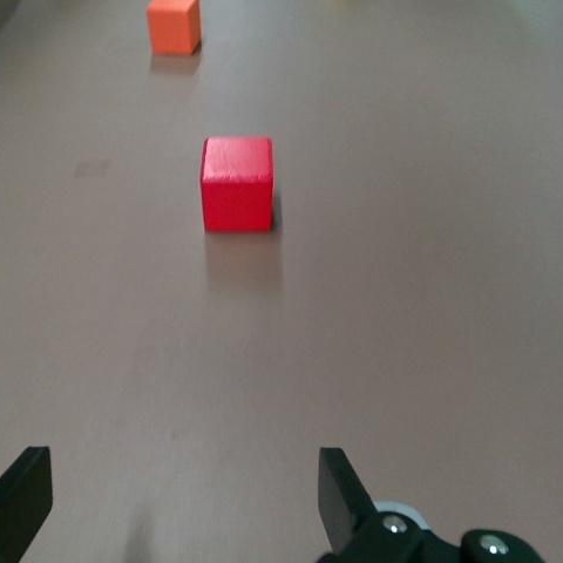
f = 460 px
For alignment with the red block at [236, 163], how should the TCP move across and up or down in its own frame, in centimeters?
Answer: 2.4 cm right, then 13.2 cm up
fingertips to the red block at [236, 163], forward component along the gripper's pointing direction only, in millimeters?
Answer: about 153 mm
